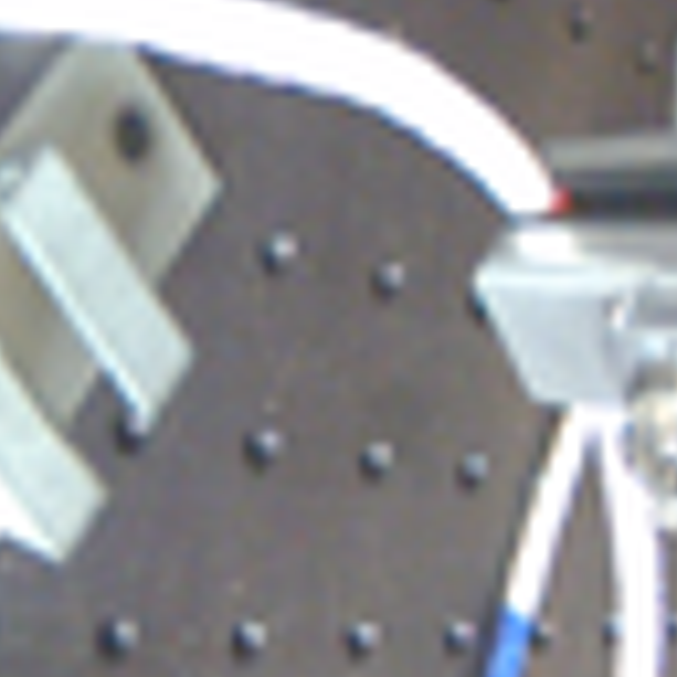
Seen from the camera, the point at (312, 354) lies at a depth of 203 mm.
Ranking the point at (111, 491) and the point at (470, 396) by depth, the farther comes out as the point at (470, 396).
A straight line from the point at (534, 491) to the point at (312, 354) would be 63 mm long.
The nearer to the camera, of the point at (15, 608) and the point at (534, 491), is the point at (15, 608).
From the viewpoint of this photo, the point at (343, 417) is 207 mm away.
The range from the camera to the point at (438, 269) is 221 mm.
